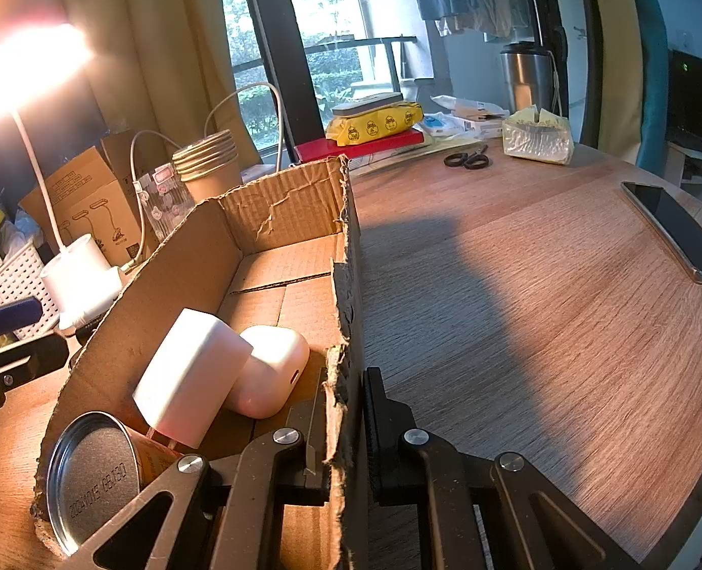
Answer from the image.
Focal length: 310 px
**Question:** Is the point at (140, 106) nearer the camera than the point at (481, 474) is?
**Answer:** no

**Question:** What's the camera depth reading for the point at (416, 98)? Use metres.
**Answer:** about 1.892 m

**Question:** Where along the depth axis is the point at (263, 399), counting from the camera? Use metres.
**Answer:** about 0.133 m

**Question:** Estimate the distance from the camera to the point at (471, 59). Use metres.
**Answer:** about 1.755 m

